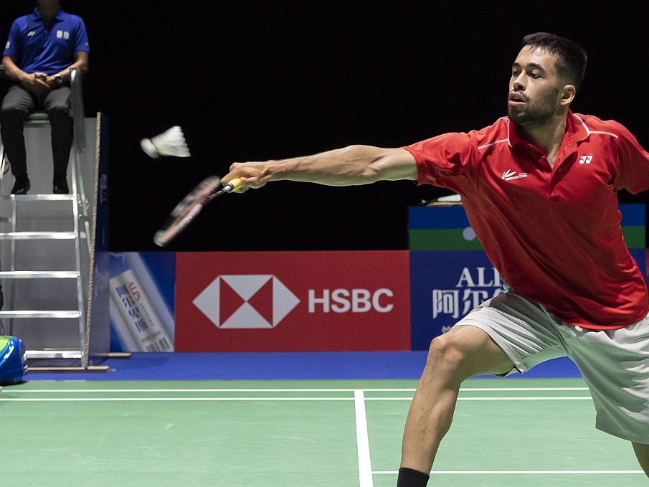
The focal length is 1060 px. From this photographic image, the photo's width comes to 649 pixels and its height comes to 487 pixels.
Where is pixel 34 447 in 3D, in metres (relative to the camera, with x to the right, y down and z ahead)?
(-1.38, 0.97, 4.96)

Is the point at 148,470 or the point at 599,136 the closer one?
the point at 599,136

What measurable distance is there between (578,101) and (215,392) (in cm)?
603

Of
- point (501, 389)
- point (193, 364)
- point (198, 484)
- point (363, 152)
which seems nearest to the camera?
point (363, 152)

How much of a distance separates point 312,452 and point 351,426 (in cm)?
70

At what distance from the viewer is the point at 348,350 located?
359 inches

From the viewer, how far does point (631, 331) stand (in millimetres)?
3470

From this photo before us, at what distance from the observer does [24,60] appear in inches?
316

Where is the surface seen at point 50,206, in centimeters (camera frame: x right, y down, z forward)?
(-216, -29, 830)

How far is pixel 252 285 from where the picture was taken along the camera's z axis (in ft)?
29.9

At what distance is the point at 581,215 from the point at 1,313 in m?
5.28

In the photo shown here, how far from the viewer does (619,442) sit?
5109 mm

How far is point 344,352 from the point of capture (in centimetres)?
908

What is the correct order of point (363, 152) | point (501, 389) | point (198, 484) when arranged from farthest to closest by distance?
point (501, 389)
point (198, 484)
point (363, 152)

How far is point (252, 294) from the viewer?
30.0ft

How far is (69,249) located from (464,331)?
5466 millimetres

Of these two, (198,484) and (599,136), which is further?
(198,484)

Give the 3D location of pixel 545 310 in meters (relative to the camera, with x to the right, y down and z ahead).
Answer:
(0.74, 0.23, 3.54)

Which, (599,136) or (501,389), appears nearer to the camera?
(599,136)

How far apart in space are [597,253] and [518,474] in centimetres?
134

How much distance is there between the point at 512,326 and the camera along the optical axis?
3.48 m

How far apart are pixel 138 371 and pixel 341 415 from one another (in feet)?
8.22

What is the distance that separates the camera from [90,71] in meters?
11.1
